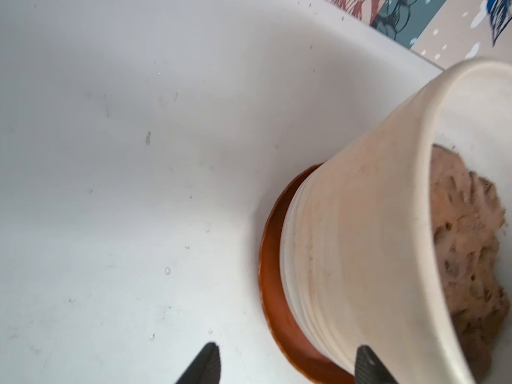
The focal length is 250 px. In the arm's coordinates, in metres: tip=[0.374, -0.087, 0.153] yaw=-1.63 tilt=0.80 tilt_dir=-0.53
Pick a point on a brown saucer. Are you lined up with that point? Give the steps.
Brown saucer: pixel (322, 371)
Spot straight below the gripper: (222, 310)
Offset right in the picture ≈ 0.095 m
Offset up in the picture ≈ -0.057 m
Picture right, in the arm's axes = (cos(yaw), sin(yaw)) = (cos(-1.63), sin(-1.63)) = (-0.059, -0.998)
Picture up, in the arm's axes = (-sin(yaw), cos(yaw)) = (0.998, -0.059)
Move = offset right × picture right + offset up × picture up = 0.095 × (-0.059, -0.998) + (-0.057) × (0.998, -0.059) = (-0.062, -0.091) m
Target = tip + move = (0.374, -0.087) + (-0.062, -0.091) = (0.312, -0.178) m
Length of the move = √((-0.062)² + (-0.091)²) = 0.110 m
Lined up (within 0.02 m)? 0.110 ≥ 0.02, so no
